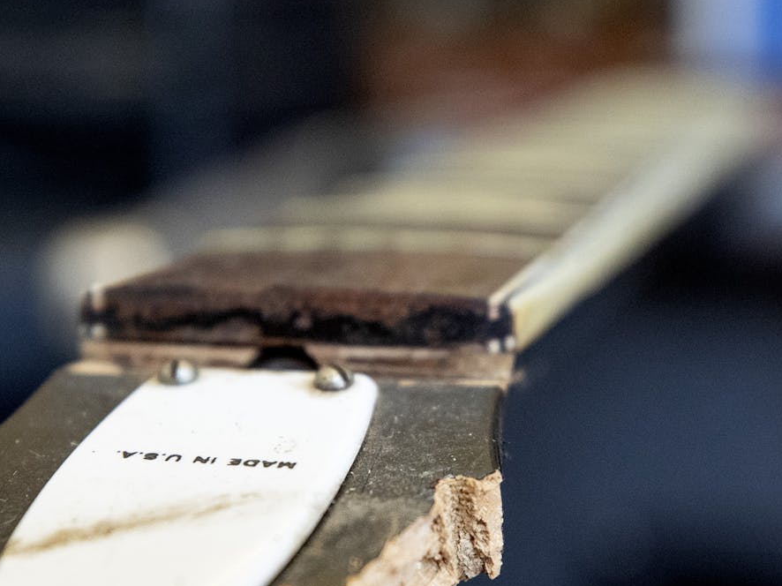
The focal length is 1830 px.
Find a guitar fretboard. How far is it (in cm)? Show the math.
Pixel: (455, 232)
Endpoints: (99, 338), (767, 127)
Apparent size = √((767 - 99)² + (338 - 127)²) = 701 px
Real size ≈ 11.0 cm
Distance = focal length × real size / apparent size = 1830 × 11.0 / 701 = 28.7 cm
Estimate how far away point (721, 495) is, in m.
0.299
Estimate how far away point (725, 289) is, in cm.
35.7
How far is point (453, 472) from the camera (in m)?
0.199
